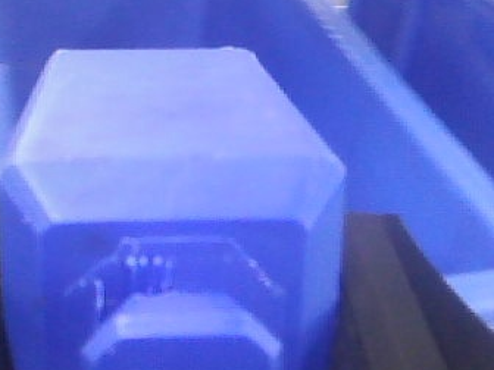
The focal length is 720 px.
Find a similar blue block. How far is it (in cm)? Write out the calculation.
Pixel: (172, 194)
Opposite edges: (2, 265), (338, 265)
Span in pixels = 338 - 2 = 336 px
Physical span ≈ 4.1 cm
Depth = focal length * physical span / span in pixels = 720 * 4.1 / 336 = 8.8 cm
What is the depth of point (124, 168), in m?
0.087
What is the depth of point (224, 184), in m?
0.085
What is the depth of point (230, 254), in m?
0.082
